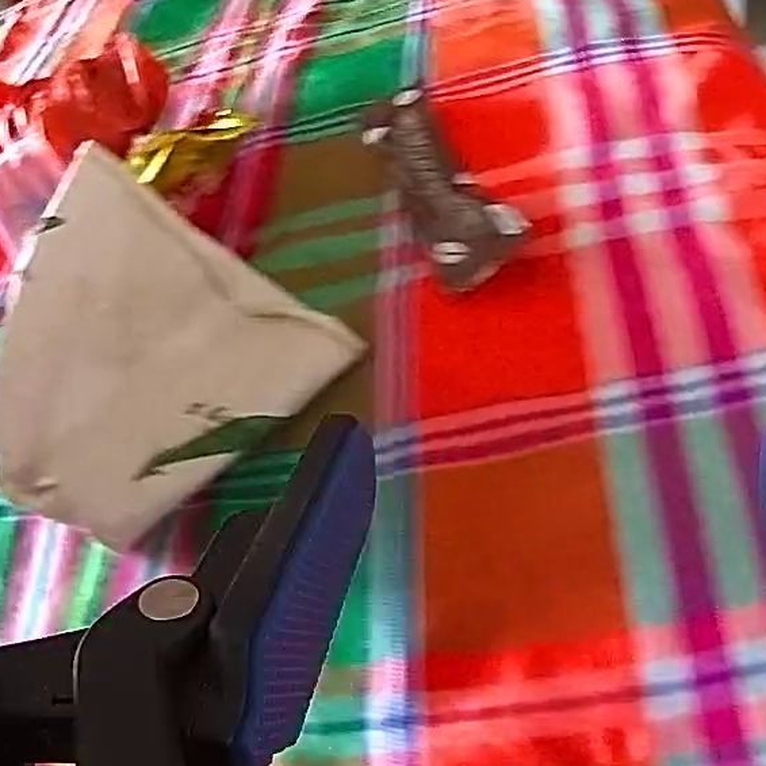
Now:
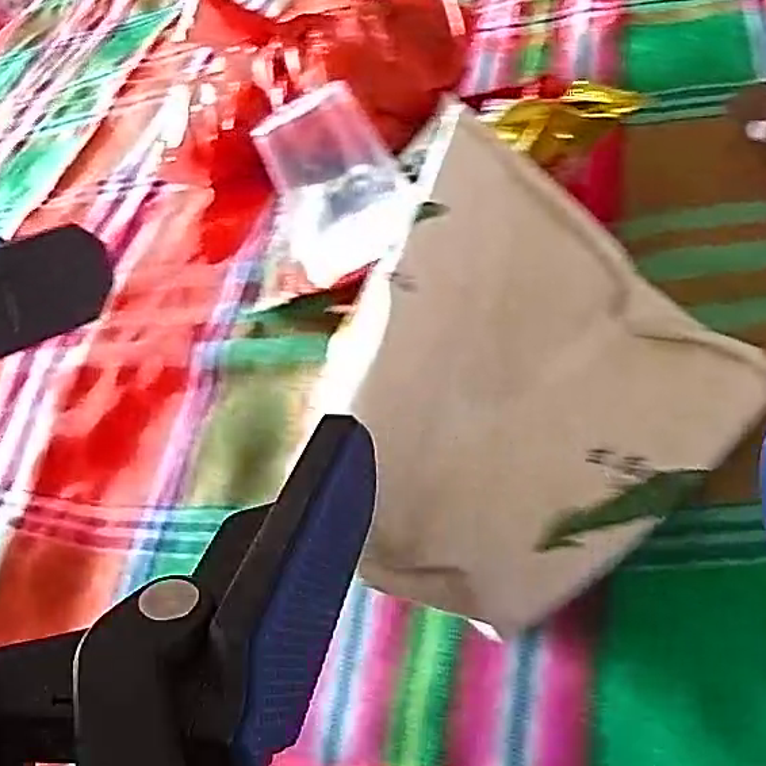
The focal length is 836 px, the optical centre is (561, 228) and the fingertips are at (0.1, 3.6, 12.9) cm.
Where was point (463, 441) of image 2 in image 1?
[84, 403]
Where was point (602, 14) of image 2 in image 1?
[291, 51]
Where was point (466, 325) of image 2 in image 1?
[86, 312]
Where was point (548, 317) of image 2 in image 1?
[149, 299]
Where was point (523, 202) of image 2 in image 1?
[135, 213]
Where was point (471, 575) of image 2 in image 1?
[76, 494]
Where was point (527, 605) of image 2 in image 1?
[119, 516]
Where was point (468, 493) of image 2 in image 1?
[85, 440]
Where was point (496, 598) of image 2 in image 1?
[93, 511]
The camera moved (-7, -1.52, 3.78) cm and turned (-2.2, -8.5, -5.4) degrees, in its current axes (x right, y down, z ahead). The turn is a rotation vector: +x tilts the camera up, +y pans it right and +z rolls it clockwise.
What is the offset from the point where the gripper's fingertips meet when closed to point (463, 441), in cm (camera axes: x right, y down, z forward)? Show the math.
In image 1: (84, 403)
Lens distortion: too large to triangulate
Depth by eye ≈ 14.4 cm
Right of the camera = (x − centre x) × depth ÷ focal length = (463 − 561) × 14.4 ÷ 836 = -1.7 cm
Down from the camera = (y − centre y) × depth ÷ focal length = (441 − 228) × 14.4 ÷ 836 = 3.7 cm
Offset = (right, down, depth) − fingertips = (-1.7, 3.7, 14.4) − (0.1, 3.6, 12.9) = (-1.8, 0.1, 1.5) cm
Is that point where the fingertips would close? maybe
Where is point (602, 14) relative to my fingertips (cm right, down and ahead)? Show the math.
In image 1: (291, 51)
Lens distortion: too large to triangulate
Depth by eye ≈ 30.2 cm
Right of the camera ≈ 1.5 cm
Down from the camera ≈ -7.9 cm
Offset = (right, down, depth) − fingertips = (1.5, -7.9, 30.2) − (0.1, 3.6, 12.9) = (1.4, -11.5, 17.3) cm
Is that point where the fingertips would close? no
